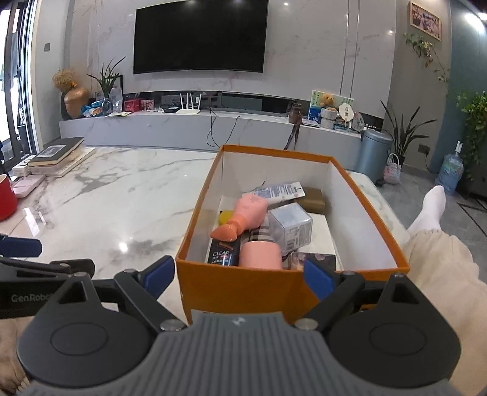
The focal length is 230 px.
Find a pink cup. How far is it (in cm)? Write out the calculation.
Pixel: (260, 255)
Endpoints: (240, 254), (281, 256)
Size in pixels = √((281 - 240)² + (256 - 254)²) = 41 px
Actual size ≈ 5.0 cm
Distance = focal length · actual size / size in pixels = 230 · 5.0 / 41 = 28.0 cm
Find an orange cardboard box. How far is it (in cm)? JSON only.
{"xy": [243, 286], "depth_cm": 17.3}
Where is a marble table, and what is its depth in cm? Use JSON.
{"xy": [121, 195], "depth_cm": 45.3}
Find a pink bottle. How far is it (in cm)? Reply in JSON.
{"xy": [248, 213], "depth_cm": 32.3}
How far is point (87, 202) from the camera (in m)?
0.419
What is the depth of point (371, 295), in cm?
7.2
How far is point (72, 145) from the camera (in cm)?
59.8
